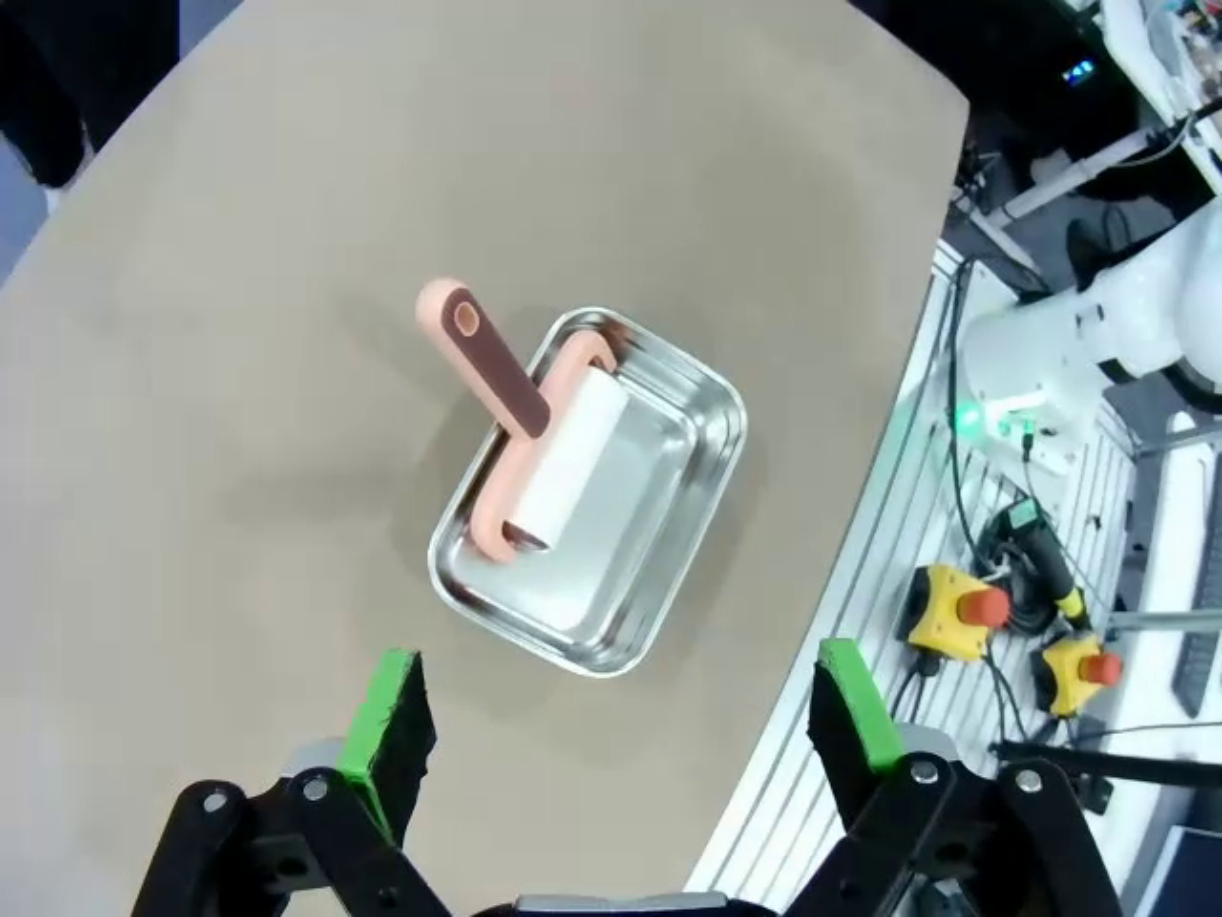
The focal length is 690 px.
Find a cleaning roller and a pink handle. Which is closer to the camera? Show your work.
Cleaning roller: at (558, 421), depth ≈ 36.6 cm
Pink handle: at (451, 316), depth ≈ 26.3 cm
Depths: 26.3 < 36.6
Closer to the camera: pink handle
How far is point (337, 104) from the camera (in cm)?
40.7
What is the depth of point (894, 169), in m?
0.54
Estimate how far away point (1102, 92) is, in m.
1.54
